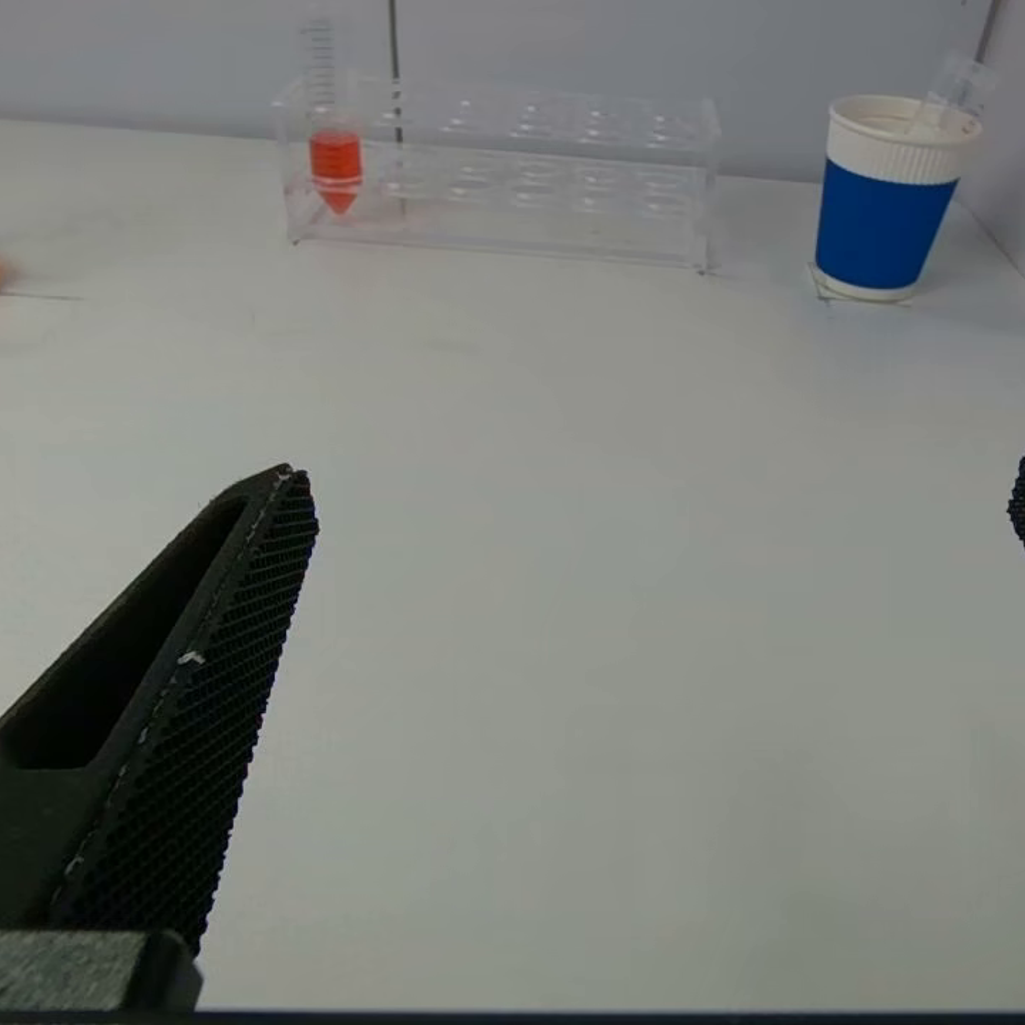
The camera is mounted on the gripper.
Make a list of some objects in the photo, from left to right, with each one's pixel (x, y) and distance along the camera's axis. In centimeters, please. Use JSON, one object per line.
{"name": "clear centrifuge tube", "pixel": [335, 148], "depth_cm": 50.2}
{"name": "clear plastic container", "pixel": [500, 168], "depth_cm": 61.0}
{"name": "blue white paper cup", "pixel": [889, 188], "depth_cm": 46.5}
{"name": "clear centrifuge tube", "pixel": [957, 96], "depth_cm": 63.1}

